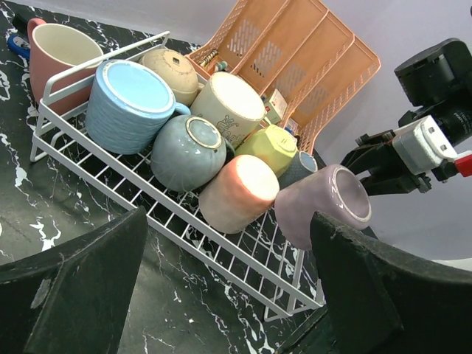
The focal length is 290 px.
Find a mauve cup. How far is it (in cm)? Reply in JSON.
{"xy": [333, 192], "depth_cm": 31.4}
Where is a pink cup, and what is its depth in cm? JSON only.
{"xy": [61, 47], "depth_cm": 38.6}
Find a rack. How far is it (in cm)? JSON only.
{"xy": [248, 259], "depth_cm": 33.6}
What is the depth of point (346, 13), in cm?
78.5
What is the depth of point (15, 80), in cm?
41.5
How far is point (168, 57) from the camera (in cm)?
42.6
